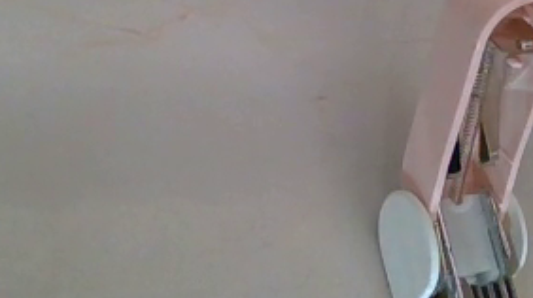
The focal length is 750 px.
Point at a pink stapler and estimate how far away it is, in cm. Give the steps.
Position in the image: (452, 232)
Edges: (380, 214), (522, 220)
Size in pixels = √((522 - 380)² + (220 - 214)²) = 142 px
Real size ≈ 3.4 cm
Distance = focal length · real size / size in pixels = 750 · 3.4 / 142 = 18.0 cm
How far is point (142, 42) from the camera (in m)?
0.188
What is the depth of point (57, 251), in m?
0.160
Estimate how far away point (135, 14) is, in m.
0.190
